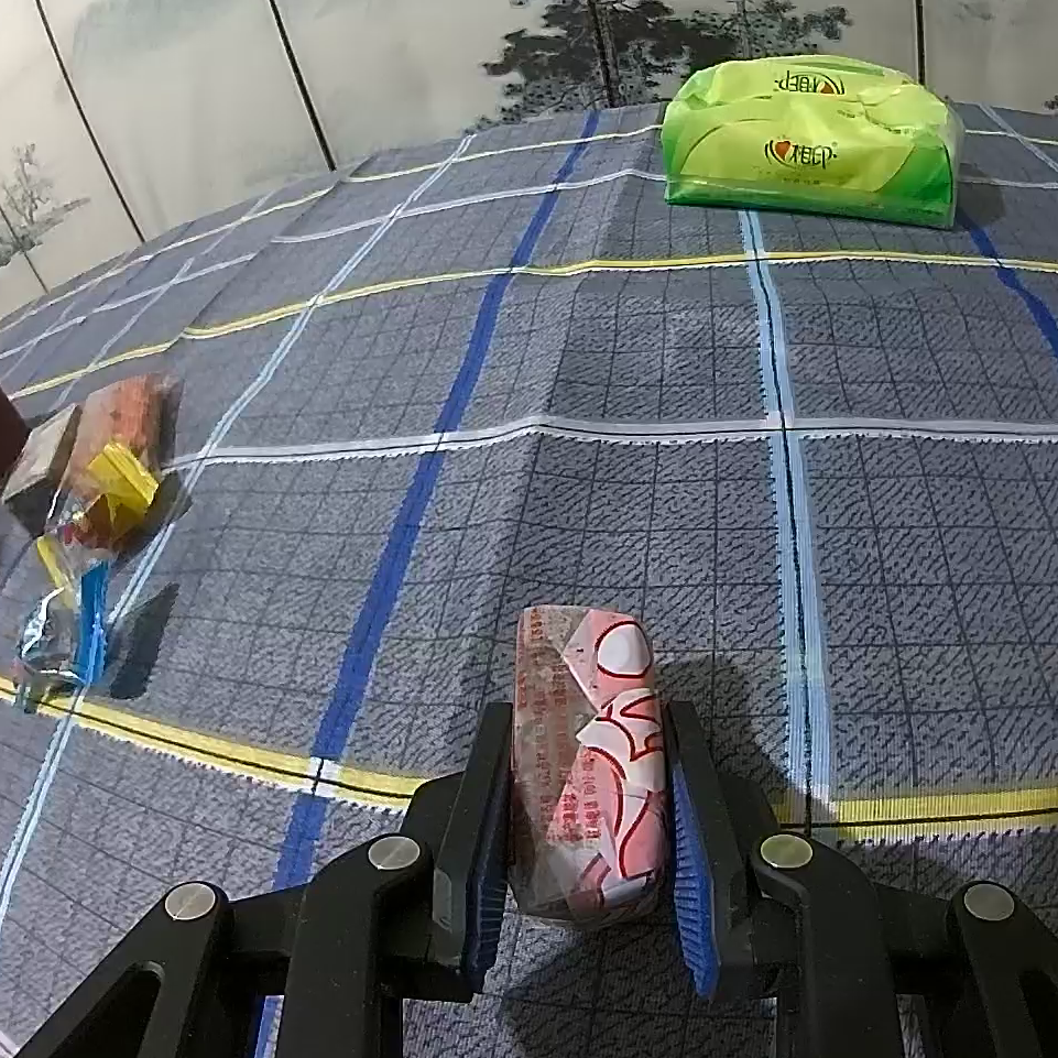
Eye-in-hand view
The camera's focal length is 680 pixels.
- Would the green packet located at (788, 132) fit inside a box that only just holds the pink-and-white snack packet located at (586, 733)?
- no
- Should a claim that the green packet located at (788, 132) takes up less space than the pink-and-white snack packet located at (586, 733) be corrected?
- yes
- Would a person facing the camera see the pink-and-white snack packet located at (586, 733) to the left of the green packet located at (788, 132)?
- no
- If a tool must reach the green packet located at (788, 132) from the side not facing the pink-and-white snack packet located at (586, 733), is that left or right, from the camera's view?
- right
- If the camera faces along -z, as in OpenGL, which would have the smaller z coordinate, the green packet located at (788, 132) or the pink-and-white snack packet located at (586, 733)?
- the green packet
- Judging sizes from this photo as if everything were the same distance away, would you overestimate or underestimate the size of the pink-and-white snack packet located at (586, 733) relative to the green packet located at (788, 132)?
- overestimate
